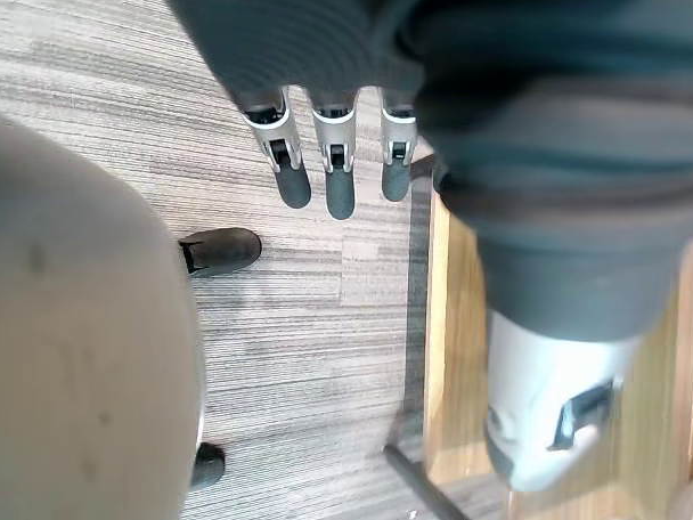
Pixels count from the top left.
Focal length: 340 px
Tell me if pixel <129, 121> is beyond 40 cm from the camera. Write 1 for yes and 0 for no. 1
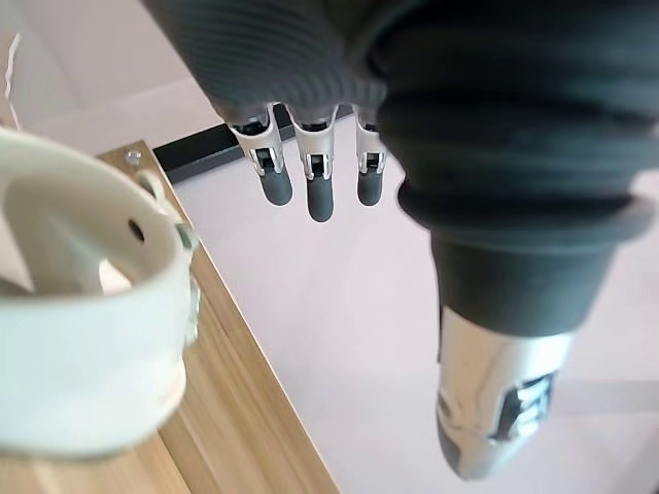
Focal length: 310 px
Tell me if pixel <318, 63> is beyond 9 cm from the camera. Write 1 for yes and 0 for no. 0
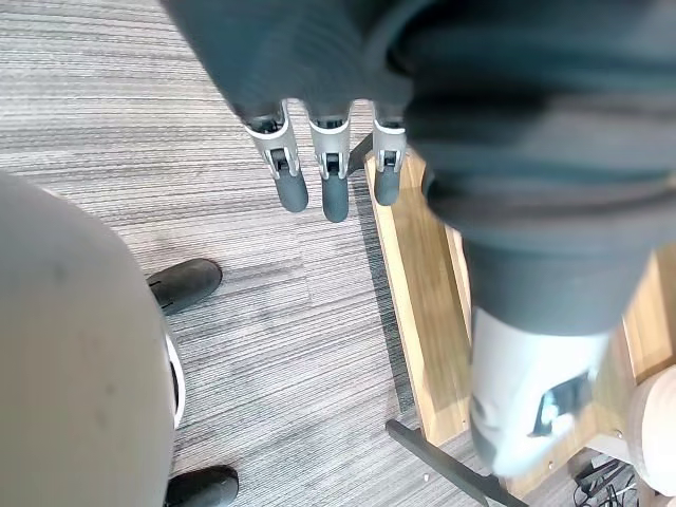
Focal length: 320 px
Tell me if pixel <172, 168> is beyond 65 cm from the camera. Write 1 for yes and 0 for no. 0
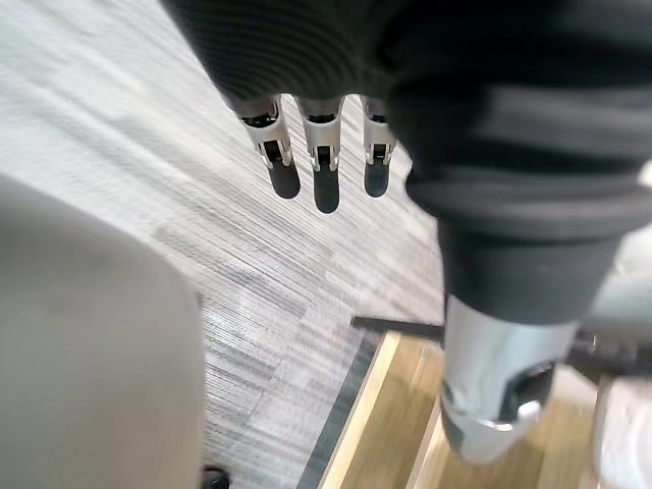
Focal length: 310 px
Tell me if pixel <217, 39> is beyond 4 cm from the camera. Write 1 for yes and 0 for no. 1
